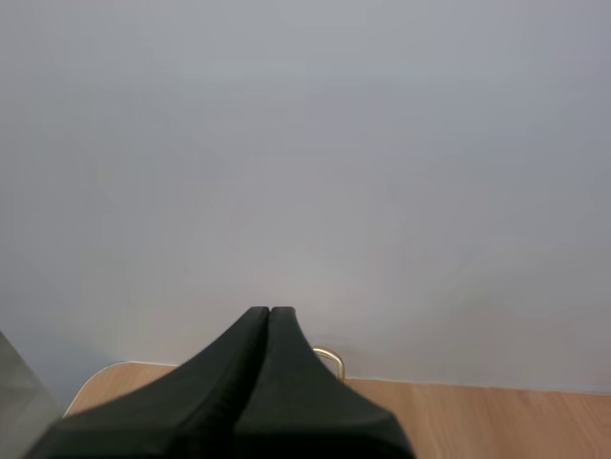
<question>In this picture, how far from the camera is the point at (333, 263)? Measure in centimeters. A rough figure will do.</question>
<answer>37 cm.</answer>
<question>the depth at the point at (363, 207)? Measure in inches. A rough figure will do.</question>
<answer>13 in.</answer>
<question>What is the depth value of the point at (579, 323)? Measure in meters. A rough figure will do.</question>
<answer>0.40 m.</answer>
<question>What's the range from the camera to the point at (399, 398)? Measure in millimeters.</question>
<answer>460 mm.</answer>
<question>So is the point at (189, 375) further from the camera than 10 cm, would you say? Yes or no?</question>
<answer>No.</answer>
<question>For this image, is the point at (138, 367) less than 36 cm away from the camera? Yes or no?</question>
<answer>No.</answer>
